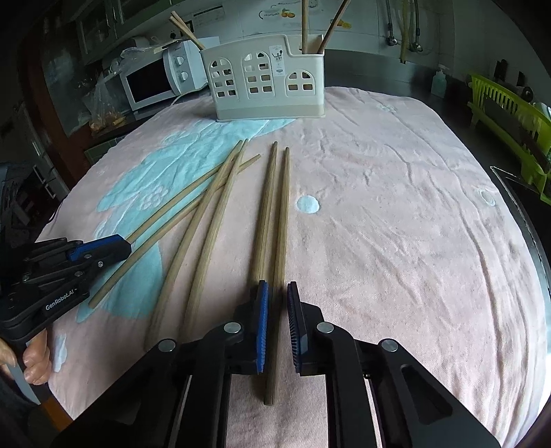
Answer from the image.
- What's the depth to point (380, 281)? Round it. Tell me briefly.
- I'd say 5 inches.
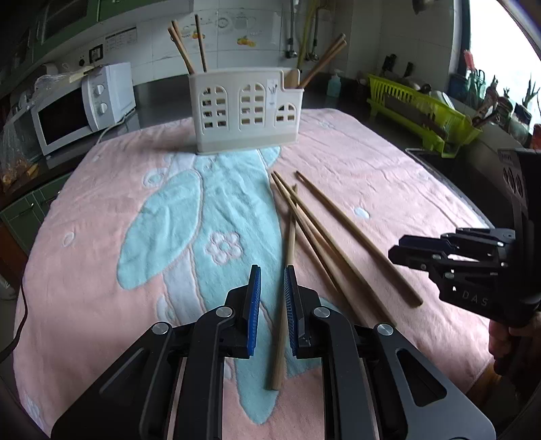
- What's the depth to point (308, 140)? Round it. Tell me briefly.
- I'd say 16 inches.
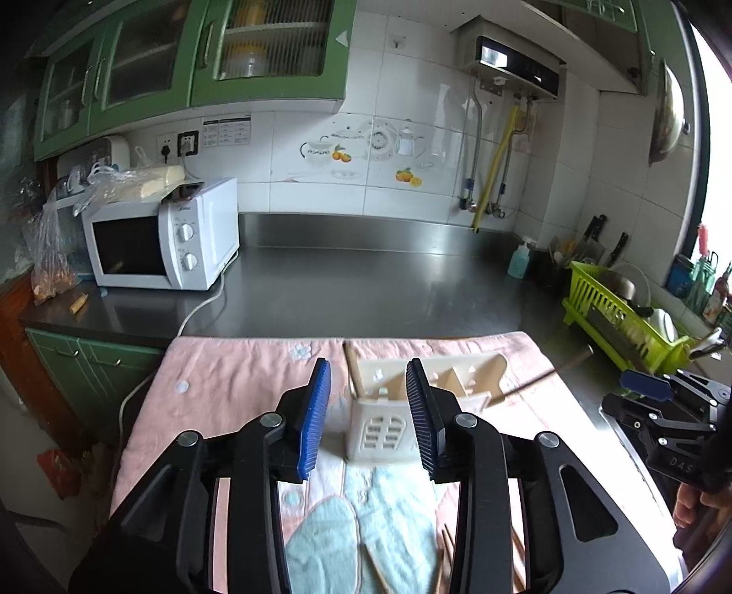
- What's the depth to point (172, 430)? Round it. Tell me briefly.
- I'd say 12 inches.
